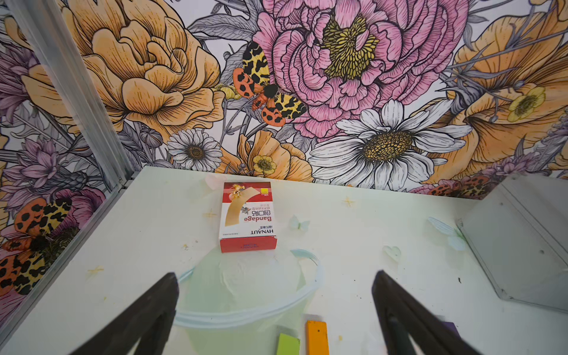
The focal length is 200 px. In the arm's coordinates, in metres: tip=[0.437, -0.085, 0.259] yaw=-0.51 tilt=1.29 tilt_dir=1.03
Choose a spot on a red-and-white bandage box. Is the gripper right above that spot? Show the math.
Red-and-white bandage box: at (248, 216)
Where the gripper would land: below the picture
Gap right in the picture: about -0.031 m
Gap up in the picture: about 0.189 m
Picture right, in the arm's axes = (cos(yaw), sin(yaw)) = (cos(-0.51), sin(-0.51)) = (0.873, -0.488)
Picture up, in the arm's axes = (-sin(yaw), cos(yaw)) = (0.488, 0.873)
Move = gap right * picture right + gap up * picture up = -0.031 * (0.873, -0.488) + 0.189 * (0.488, 0.873) = (0.065, 0.180) m
Target = tip + move = (0.437, -0.085) + (0.065, 0.180) = (0.502, 0.095) m
Length of the move = sqrt(0.065^2 + 0.180^2) = 0.191 m
Lined up (within 0.02 m)? 0.191 >= 0.02, so no
